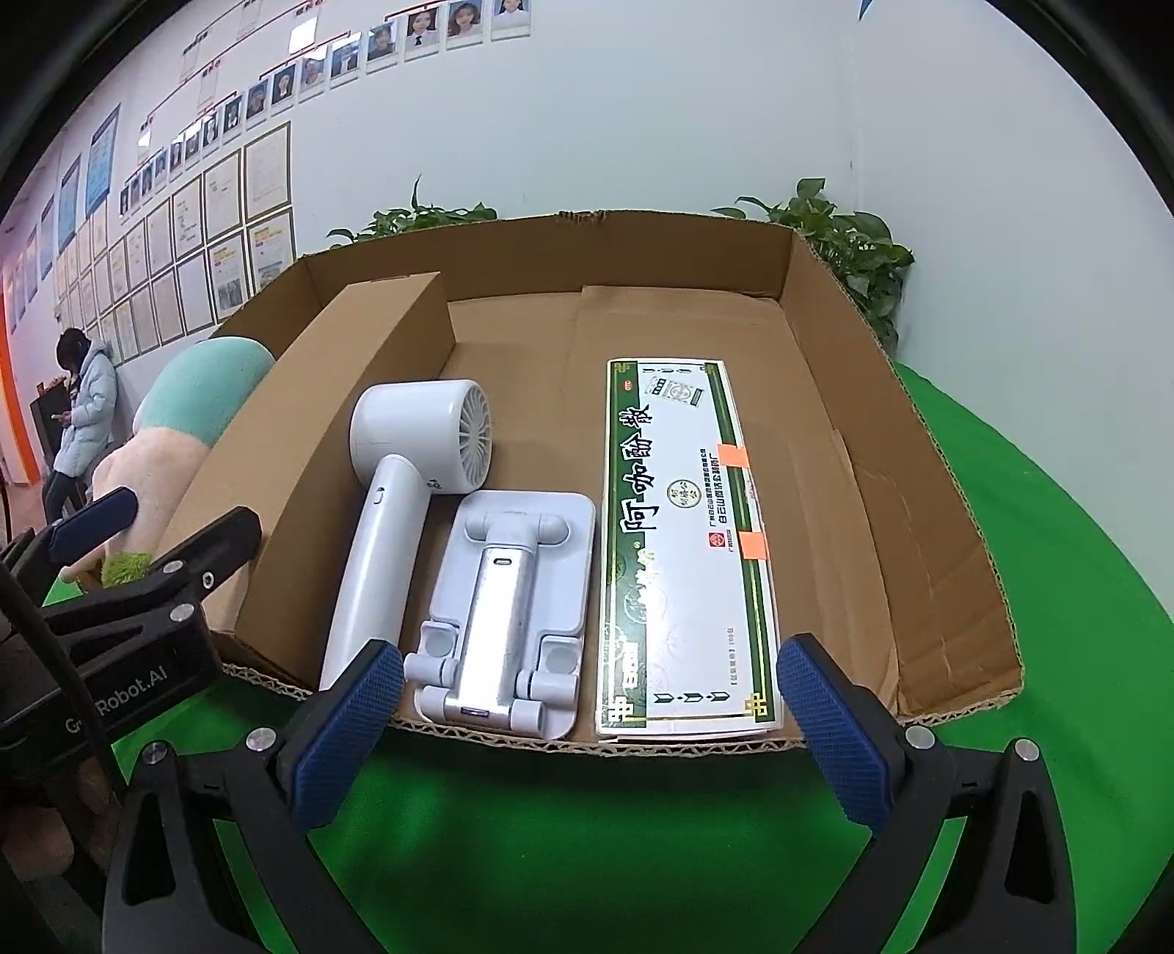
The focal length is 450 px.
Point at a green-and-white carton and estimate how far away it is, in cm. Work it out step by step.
Pixel: (683, 544)
Opposite edges: (603, 548), (767, 548)
Size in the image = 767 - 603 = 164 px
Real size ≈ 6.0 cm
Distance = focal length * real size / size in the image = 450 * 6.0 / 164 = 16.5 cm
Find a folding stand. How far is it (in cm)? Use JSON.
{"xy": [507, 610], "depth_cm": 16.1}
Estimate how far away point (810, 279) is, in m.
0.258
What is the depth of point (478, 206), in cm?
93.1
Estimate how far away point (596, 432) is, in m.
0.238
